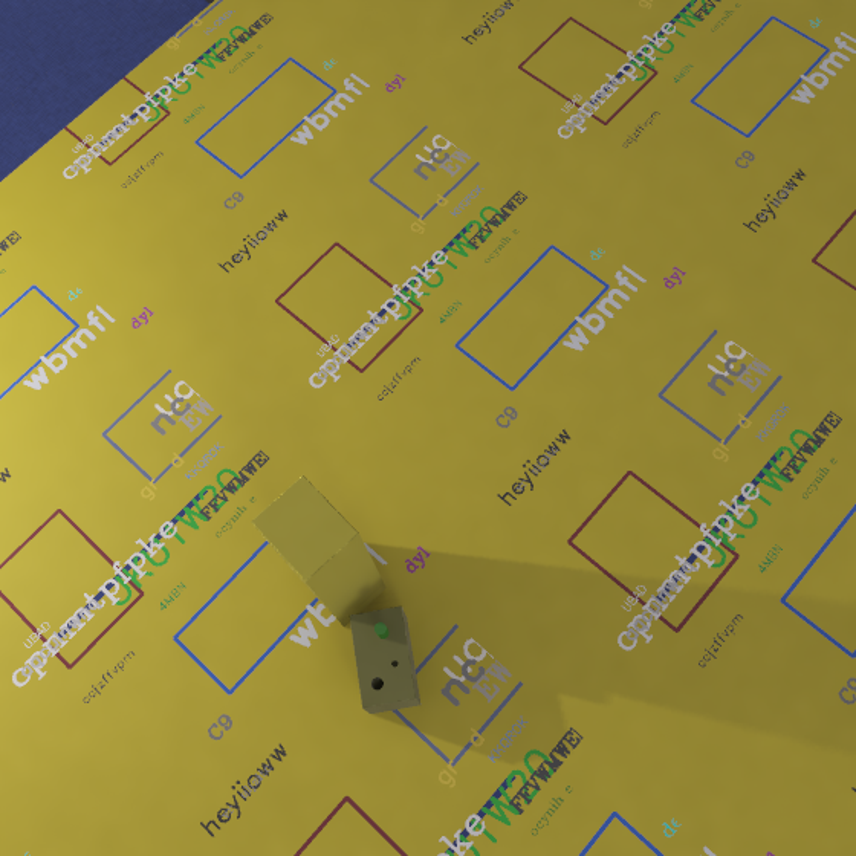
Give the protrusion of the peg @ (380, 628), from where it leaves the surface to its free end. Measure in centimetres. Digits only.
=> 1.9
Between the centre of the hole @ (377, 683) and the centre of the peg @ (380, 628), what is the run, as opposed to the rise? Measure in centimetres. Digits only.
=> 3.7
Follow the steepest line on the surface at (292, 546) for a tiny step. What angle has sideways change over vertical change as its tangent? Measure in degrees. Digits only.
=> 90
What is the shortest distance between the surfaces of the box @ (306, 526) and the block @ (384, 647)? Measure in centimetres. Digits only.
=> 0.7
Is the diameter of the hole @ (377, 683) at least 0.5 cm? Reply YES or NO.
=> YES
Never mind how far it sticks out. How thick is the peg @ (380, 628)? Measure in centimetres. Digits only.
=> 0.9
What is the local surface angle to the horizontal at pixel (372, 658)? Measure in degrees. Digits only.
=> 0
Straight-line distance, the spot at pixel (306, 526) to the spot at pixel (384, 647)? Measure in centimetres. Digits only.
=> 14.0
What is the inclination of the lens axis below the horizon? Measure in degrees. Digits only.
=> 69
